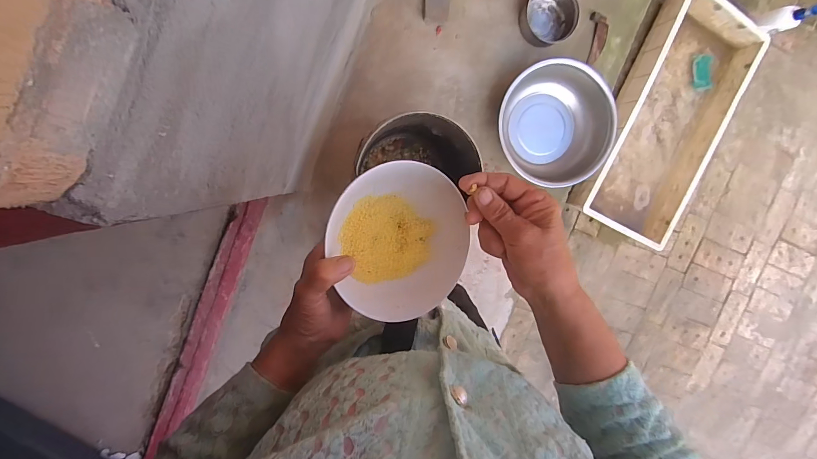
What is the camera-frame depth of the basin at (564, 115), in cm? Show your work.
Edge pixels: (558, 57), (557, 187)
Real size parallel to the image plane ≈ 42.0 cm
Size in pixels = √((558 - 557)² + (187 - 57)²) = 130 px
Focal length ≈ 370 px
Depth = focal length × real size / size in pixels = 370 × 42.0 / 130 = 119.5 cm
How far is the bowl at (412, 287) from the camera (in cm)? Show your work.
Edge pixels: (396, 160), (396, 322)
Real size parallel to the image plane ≈ 16.4 cm
Size in pixels = 322 - 160 = 162 px
Depth = focal length × real size / size in pixels = 370 × 16.4 / 162 = 37.5 cm
